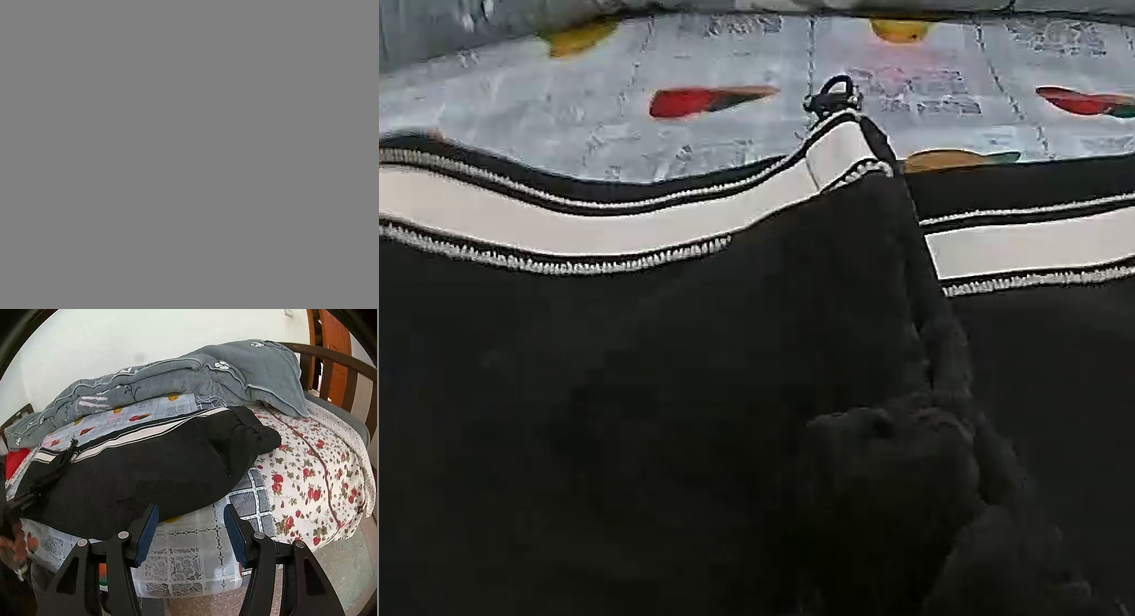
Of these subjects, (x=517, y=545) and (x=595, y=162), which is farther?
(x=595, y=162)

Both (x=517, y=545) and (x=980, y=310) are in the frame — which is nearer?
(x=517, y=545)

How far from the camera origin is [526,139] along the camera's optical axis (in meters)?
0.400

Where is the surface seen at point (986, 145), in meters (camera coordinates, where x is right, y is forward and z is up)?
(0.112, 0.325, 0.085)

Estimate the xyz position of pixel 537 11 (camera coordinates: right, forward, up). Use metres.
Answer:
(-0.185, 0.496, 0.239)

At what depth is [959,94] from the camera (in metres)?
0.395

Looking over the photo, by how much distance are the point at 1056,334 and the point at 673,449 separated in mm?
112

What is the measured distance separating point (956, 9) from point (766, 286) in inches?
15.69

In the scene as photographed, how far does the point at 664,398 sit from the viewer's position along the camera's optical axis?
0.159 metres

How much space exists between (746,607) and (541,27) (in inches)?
20.07

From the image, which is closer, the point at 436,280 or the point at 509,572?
the point at 509,572

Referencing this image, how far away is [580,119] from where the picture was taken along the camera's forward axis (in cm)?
41.0

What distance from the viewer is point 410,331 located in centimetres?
18.9

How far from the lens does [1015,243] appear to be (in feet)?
0.725

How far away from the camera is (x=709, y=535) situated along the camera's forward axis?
5.42 inches

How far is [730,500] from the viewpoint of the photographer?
0.465 feet

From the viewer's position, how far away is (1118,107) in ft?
1.234

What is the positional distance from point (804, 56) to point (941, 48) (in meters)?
0.097

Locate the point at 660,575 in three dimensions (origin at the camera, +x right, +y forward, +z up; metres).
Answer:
(-0.021, 0.133, -0.054)

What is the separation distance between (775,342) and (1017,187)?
0.454 feet

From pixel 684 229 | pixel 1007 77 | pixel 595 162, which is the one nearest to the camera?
pixel 684 229

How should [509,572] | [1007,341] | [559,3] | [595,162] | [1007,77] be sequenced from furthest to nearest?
[559,3] > [1007,77] > [595,162] > [1007,341] > [509,572]

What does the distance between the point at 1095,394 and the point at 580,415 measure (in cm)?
13.4
